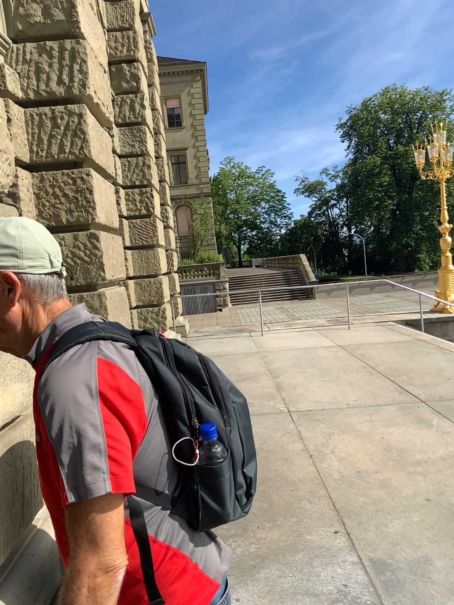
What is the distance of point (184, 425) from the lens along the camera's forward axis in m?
0.96

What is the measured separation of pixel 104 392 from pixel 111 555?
0.86 ft

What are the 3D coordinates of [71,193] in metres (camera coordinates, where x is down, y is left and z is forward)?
(-0.85, 1.29, 4.20)

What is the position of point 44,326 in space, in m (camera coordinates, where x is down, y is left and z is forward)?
(0.06, 0.36, 0.99)

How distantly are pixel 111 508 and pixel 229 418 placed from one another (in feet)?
0.90

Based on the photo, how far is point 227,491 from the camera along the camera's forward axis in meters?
0.96

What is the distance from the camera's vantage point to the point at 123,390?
0.87 metres

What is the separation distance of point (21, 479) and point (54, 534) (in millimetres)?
1331

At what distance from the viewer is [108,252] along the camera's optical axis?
4.28m

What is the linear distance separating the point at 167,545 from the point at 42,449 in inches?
11.7

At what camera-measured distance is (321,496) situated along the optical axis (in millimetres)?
3289

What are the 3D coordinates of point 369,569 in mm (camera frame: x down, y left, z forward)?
(1374, -717, 2525)

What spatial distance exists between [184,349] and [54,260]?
0.31 m

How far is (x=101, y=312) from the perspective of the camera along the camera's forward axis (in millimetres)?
4191

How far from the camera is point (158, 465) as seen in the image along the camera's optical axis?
94 centimetres

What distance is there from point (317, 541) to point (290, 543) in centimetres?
15

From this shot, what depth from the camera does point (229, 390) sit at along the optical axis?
1.02 metres

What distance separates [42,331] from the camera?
3.26ft
